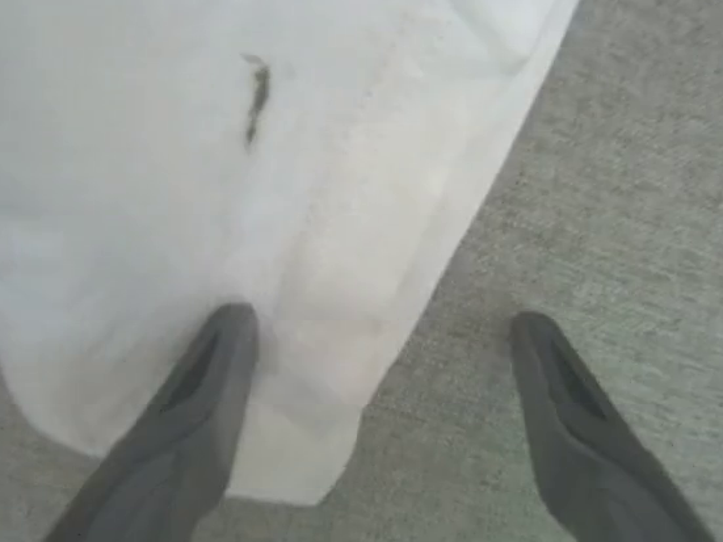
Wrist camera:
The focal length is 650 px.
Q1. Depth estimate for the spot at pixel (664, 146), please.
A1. About 11.1 centimeters.

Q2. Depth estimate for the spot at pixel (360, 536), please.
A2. About 11.2 centimeters.

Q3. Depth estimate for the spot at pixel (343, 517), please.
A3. About 11.2 centimeters.

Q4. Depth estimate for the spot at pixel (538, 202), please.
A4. About 11.1 centimeters.

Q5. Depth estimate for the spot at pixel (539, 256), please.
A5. About 11.2 centimeters.

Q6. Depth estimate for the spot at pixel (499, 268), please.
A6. About 11.1 centimeters.

